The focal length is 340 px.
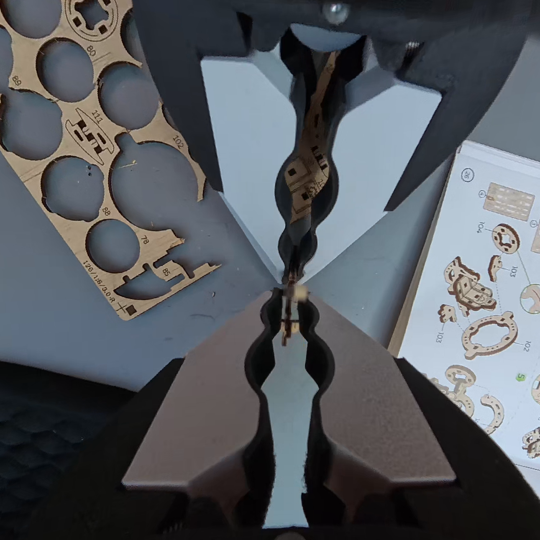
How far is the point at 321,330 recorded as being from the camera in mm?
103

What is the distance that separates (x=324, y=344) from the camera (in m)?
0.095

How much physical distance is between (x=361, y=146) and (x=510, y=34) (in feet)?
0.131

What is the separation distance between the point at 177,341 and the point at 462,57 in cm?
16.6

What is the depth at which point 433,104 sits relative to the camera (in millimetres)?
94

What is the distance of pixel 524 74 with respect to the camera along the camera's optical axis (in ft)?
0.531

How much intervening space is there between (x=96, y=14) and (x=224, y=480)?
200 mm

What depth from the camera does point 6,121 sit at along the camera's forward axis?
182 millimetres

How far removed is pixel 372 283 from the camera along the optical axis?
17.5 cm

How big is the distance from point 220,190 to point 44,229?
11.6 cm

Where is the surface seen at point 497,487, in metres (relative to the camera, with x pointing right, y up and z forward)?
(0.042, -0.041, 0.054)

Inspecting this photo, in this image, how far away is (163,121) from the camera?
0.175 metres

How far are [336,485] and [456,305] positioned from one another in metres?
0.128

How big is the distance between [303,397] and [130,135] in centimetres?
16.0

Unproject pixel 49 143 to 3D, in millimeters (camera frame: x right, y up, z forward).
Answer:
(-103, 57, 182)

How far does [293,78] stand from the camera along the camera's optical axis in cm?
10.4

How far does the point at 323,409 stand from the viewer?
0.074 m

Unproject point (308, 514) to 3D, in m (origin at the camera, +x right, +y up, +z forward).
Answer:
(0.024, -0.153, 0.186)
